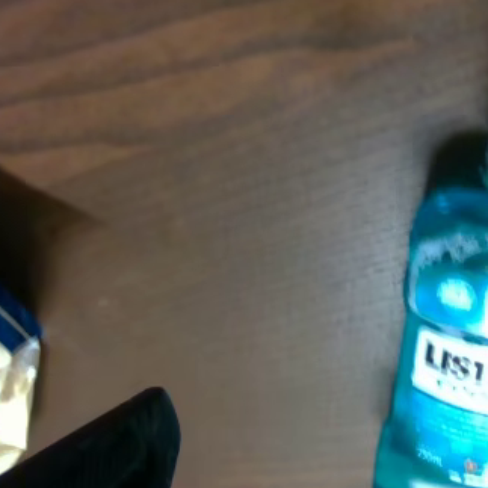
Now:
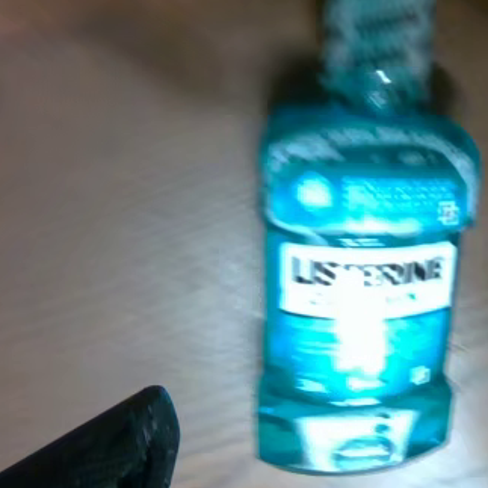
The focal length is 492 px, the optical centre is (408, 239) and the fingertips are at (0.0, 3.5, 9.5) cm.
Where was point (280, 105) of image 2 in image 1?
[440, 183]
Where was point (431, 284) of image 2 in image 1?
out of view
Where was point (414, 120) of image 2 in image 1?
out of view
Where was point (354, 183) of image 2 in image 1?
out of view
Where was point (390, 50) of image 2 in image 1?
out of view
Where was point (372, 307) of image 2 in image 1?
out of view
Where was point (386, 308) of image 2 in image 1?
out of view
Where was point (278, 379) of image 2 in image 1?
[400, 433]
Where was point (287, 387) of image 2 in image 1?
[407, 443]
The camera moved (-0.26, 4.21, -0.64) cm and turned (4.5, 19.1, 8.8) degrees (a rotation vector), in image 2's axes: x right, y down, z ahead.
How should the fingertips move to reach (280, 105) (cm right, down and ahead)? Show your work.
Match in image 1: (440, 183)
Lens distortion: small
Corrected for the turn = (440, 183) rotated by (-4.5, -19.1, -8.8) degrees = (267, 229)
Shift in y = 229 - 105 = 124 px
Pixels from centre = 229 - 239 = -10 px
Depth = (focal length · move down - pixels from centre · move ahead) / shift = (492 · 4.21 - (-10) · (-0.64)) / 124 = (2071.32 - 6.4) / 124 = 2064.92 / 124 = 16.7 cm
Right of the camera = (x - centre x) · depth / focal length = (280 - 408) · 16.7 / 492 = -4.3 cm
Down from the camera = (y - centre y) · depth / focal length = (105 - 239) · 16.7 / 492 = -4.5 cm
Offset = (right, down, depth) - fingertips = (-4.3, -4.5, 16.7) - (0.0, 3.5, 9.5) = (-4.3, -8.0, 7.2) cm
Between the fingers? no
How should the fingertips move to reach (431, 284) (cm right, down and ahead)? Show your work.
Match in image 1: out of view, so can't triangulate
Depth by eye ≈ 16.5 cm
Right of the camera = (x - centre x) · depth / focal length = (431 - 408) · 16.5 / 492 = 0.8 cm
Down from the camera = (y - centre y) · depth / focal length = (284 - 239) · 16.5 / 492 = 1.5 cm
Offset = (right, down, depth) - fingertips = (0.8, 1.5, 16.5) - (0.0, 3.5, 9.5) = (0.8, -2.0, 7.0) cm
Between the fingers? no
